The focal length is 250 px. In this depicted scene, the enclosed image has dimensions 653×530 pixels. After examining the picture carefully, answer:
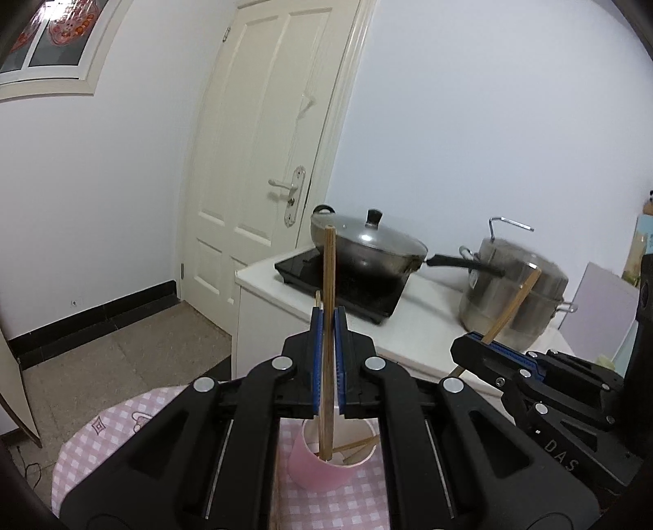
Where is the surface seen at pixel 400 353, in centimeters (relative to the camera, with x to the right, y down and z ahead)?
(13.2, 18.8, 42.6)

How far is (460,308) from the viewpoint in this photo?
595mm

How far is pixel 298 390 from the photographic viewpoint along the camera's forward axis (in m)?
0.07

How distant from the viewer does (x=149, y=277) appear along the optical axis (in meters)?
1.34

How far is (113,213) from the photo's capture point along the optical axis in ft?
3.23

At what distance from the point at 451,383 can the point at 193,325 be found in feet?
5.29

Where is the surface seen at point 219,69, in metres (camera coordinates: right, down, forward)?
(-0.628, -1.041, 1.068)

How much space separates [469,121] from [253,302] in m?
0.87

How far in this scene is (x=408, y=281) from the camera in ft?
2.57

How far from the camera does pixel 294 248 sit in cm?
106.3

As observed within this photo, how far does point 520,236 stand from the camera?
0.68m

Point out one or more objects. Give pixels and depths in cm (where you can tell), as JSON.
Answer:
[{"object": "slanted chopstick", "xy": [516, 299]}, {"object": "pink cup", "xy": [332, 464]}, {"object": "wooden chopstick", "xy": [329, 285], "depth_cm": 13.0}, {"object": "white door", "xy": [268, 162], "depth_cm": 104.3}]

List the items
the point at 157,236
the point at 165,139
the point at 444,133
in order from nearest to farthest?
the point at 444,133 → the point at 165,139 → the point at 157,236

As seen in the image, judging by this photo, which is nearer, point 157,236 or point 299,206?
point 299,206

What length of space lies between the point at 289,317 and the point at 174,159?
131.1cm

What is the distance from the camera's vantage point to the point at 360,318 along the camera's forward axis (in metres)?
0.51

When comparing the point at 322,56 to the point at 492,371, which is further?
the point at 322,56

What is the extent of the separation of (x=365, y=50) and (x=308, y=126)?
16.06 inches
